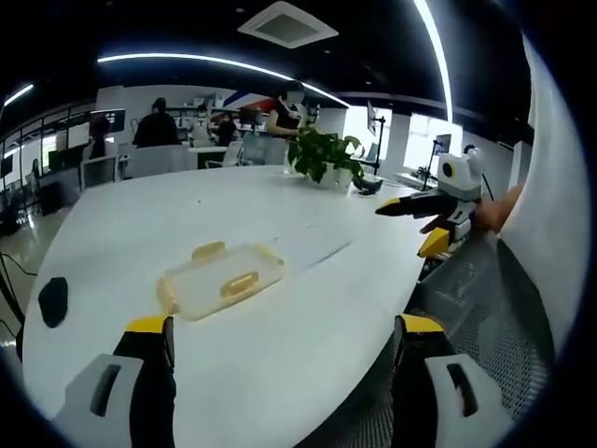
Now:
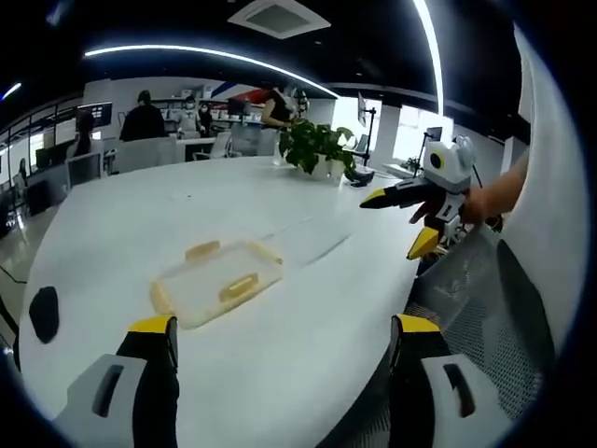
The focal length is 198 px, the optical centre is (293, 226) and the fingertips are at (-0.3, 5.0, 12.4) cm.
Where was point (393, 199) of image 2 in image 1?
[406, 207]
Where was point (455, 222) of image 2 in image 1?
[466, 225]
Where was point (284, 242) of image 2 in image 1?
[287, 245]
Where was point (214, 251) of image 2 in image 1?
[219, 252]
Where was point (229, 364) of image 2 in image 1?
[225, 354]
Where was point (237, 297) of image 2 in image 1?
[238, 293]
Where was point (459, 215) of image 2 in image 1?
[469, 219]
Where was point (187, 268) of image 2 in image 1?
[193, 266]
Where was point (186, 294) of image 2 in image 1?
[190, 289]
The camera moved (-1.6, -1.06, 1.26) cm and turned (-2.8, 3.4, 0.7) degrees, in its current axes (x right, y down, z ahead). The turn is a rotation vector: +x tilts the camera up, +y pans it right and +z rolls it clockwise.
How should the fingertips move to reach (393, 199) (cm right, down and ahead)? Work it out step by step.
Same point in image 1: (406, 207)
Lens distortion: too large to triangulate
Depth ≈ 28.9 cm
Right of the camera ≈ 16.0 cm
Down from the camera ≈ -4.3 cm
From the fingertips = (right, down, depth) − fingertips = (16.0, -4.3, 28.9) − (-0.3, 5.0, 12.4) = (16.3, -9.3, 16.5) cm
Between the fingers? no
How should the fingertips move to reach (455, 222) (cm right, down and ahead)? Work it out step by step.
Same point in image 1: (466, 225)
Lens distortion: too large to triangulate
Depth ≈ 20.5 cm
Right of the camera ≈ 22.3 cm
Down from the camera ≈ -0.5 cm
From the fingertips = (right, down, depth) − fingertips = (22.3, -0.5, 20.5) − (-0.3, 5.0, 12.4) = (22.6, -5.5, 8.1) cm
Between the fingers? no
